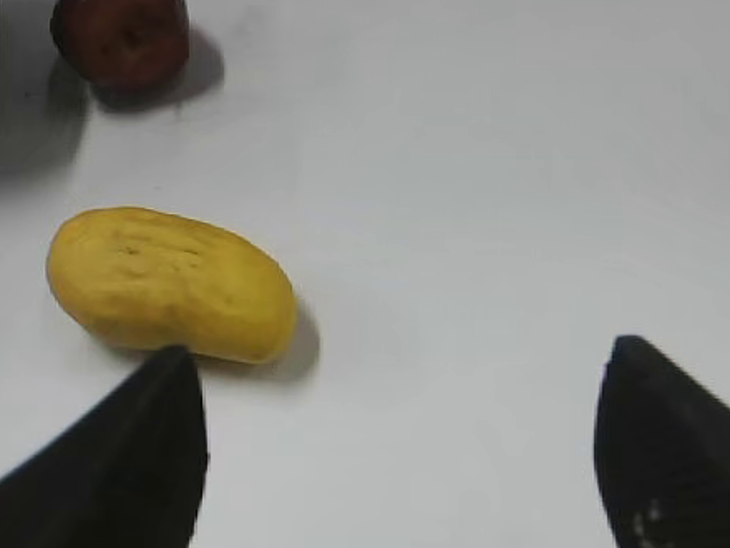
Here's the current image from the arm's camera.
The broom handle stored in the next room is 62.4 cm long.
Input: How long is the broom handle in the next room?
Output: 62.4 cm
Input: How far does the spot at (121, 22) sit from the spot at pixel (417, 437)? In centimetres, please. Format: JSON
Output: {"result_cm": 26.2}
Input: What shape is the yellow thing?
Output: Oblong with rounded ends
Input: the depth at the spot at pixel (199, 145)? In centimetres, please. Format: JSON
Output: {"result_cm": 44.8}
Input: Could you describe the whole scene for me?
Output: A yellow object and a dark red one, partly cut off by the top edge, sit on the left side of a pale surface. Two dark, blurry gripper fingers reach in from the bottom corners, and the right side of the surface is mostly empty.
Input: Is the spot at (121, 22) nearer than 20 cm to the camera or not? Format: JSON
Output: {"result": false}
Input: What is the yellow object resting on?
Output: The yellow object is resting on a plain, pale surface.
Input: Check if the spot at pixel (700, 205) is closer to camera than the spot at (170, 286). Format: JSON
Output: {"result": false}
